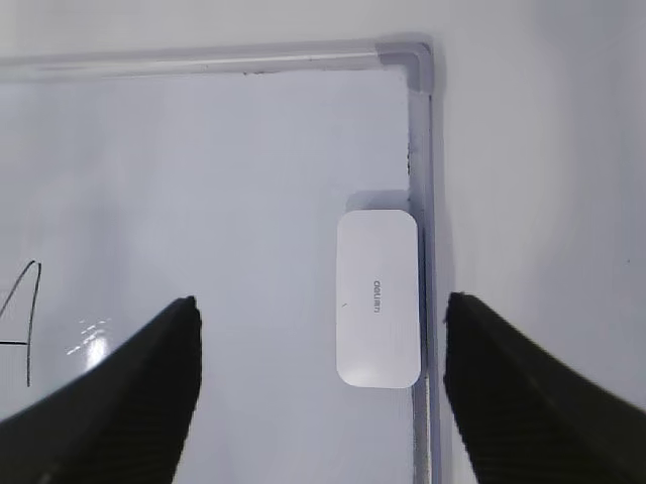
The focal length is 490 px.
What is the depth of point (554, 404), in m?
0.07
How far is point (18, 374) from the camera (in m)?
0.43
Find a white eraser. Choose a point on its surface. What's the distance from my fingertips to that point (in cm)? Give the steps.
Where the fingertips would meet: pixel (320, 327), depth ≈ 12.1 cm
White eraser: pixel (378, 281), depth ≈ 36.7 cm
Ahead = object depth - fingertip depth = 36.7 - 12.1 = 24.6 cm
Right of the fingertips ≈ 4.0 cm
Down from the fingertips ≈ 1.8 cm
Straight-line distance = √(ahead² + right² + down²) = √(24.6² + 4.0² + 1.8²) = 25.0 cm
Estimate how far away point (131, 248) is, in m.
0.43
